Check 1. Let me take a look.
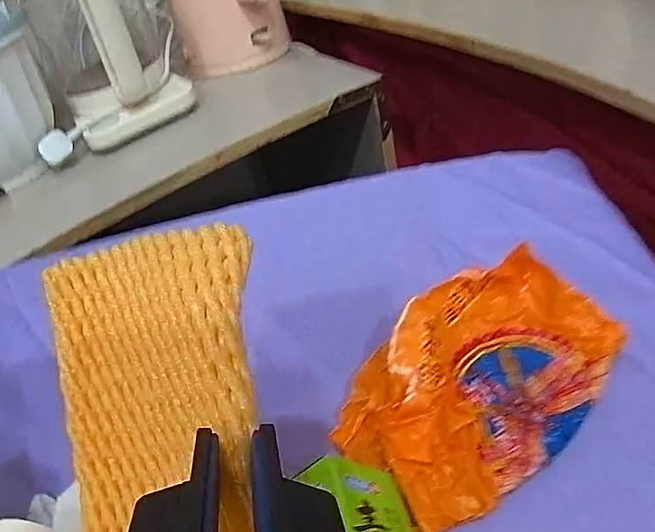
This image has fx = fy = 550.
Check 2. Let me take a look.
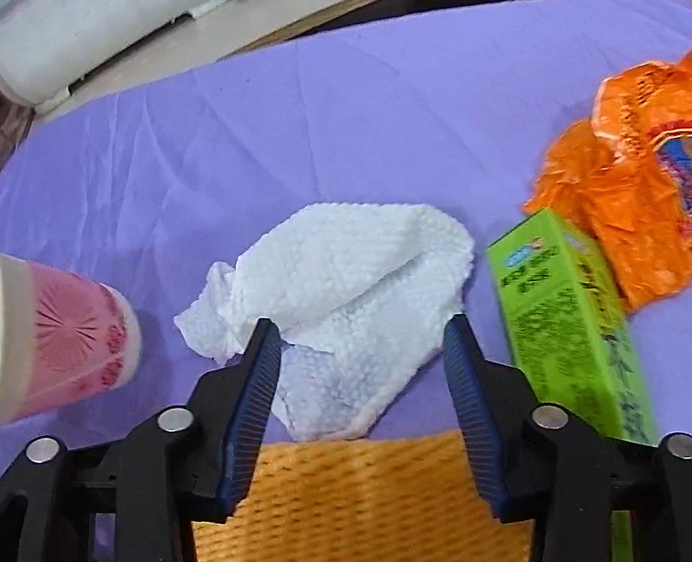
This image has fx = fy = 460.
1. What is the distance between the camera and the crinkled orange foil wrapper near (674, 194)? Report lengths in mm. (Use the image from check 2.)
143
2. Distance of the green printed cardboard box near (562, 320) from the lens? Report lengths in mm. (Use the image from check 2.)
122
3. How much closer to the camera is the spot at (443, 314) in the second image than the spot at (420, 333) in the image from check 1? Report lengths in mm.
56
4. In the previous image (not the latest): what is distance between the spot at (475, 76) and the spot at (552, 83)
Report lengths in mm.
114
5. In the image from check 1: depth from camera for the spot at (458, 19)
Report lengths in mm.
533
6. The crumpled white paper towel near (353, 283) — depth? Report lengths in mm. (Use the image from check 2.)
176
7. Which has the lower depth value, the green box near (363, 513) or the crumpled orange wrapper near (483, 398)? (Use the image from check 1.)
green box
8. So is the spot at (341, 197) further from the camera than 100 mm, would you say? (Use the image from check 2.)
yep
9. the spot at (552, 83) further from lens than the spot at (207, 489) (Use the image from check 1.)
yep
